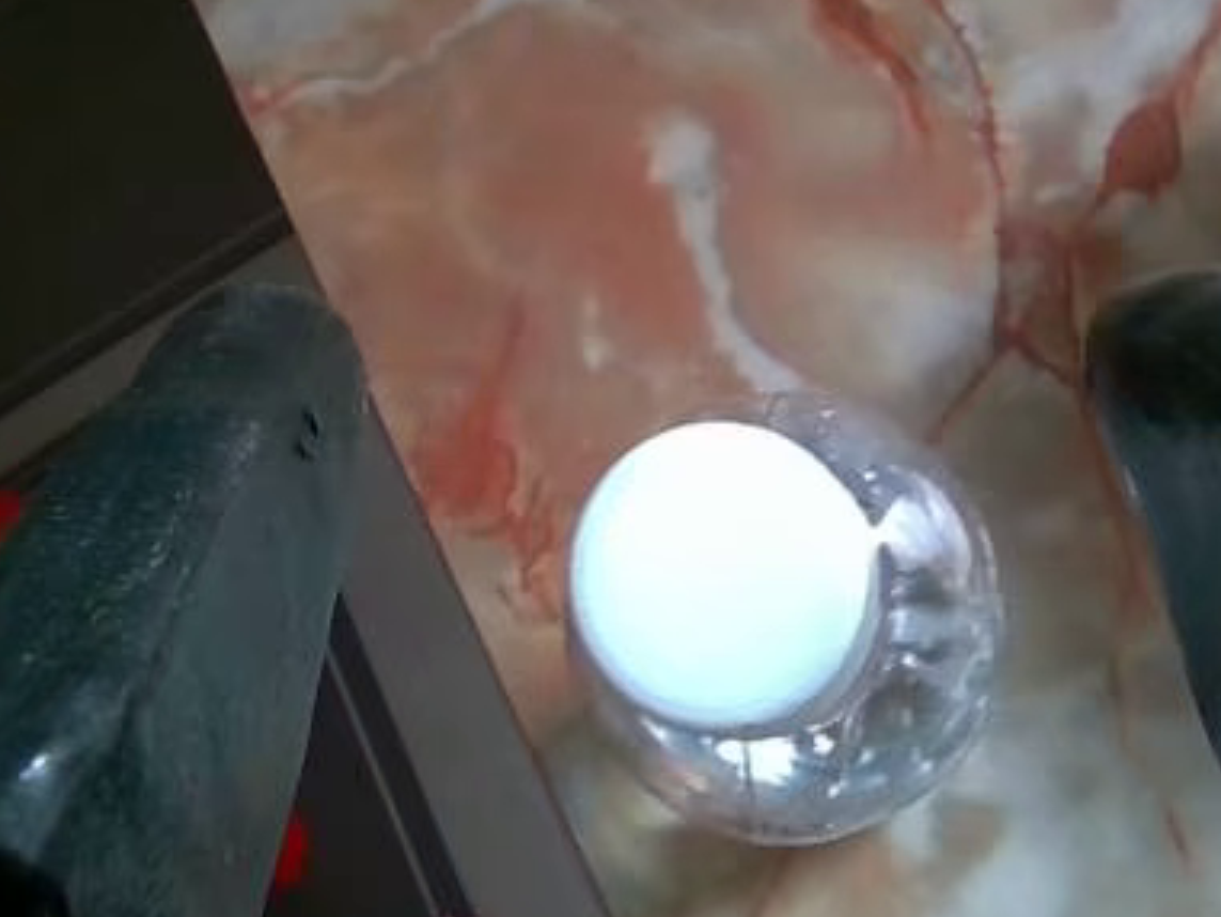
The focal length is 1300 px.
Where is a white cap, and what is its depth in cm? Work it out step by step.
Location: (722, 556)
Edges: (722, 421), (722, 729)
Apparent size = 729 − 421 = 308 px
Actual size ≈ 2.8 cm
Depth = focal length × actual size / apparent size = 1300 × 2.8 / 308 = 11.8 cm
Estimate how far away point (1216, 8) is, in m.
0.26
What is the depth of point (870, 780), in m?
0.16
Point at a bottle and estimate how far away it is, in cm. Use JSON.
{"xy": [786, 614], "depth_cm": 11.4}
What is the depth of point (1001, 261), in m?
0.26
